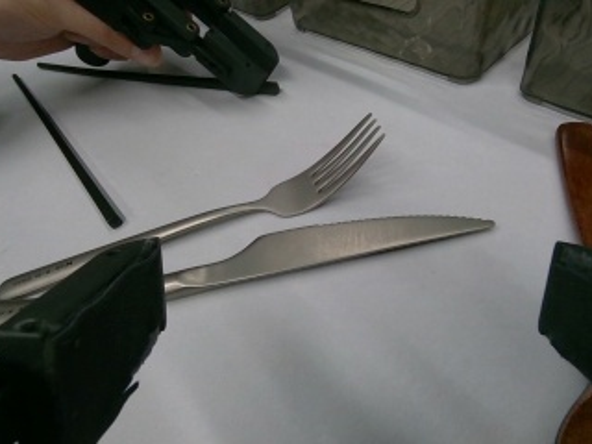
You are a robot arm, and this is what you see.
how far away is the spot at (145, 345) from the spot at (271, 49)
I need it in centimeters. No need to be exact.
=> 21 cm
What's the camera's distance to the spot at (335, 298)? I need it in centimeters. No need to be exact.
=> 16 cm
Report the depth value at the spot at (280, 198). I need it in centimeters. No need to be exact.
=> 19 cm
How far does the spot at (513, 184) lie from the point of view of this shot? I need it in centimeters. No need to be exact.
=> 17 cm
